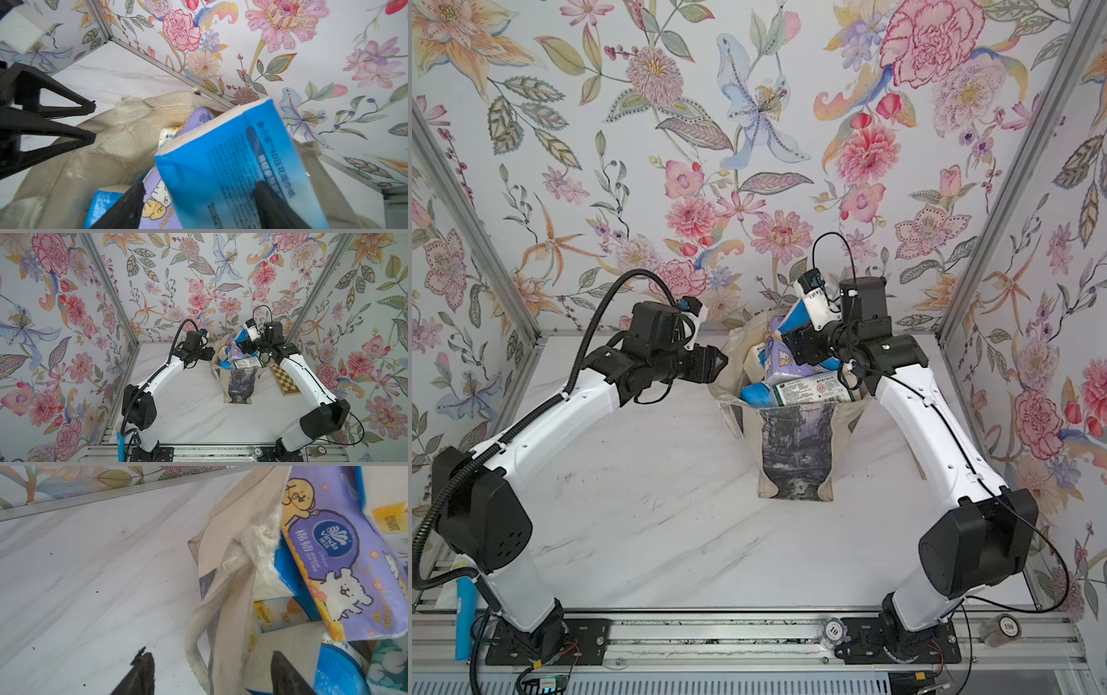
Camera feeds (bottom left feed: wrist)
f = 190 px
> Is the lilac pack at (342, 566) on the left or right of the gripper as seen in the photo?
right
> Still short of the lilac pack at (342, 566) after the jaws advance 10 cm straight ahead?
No.
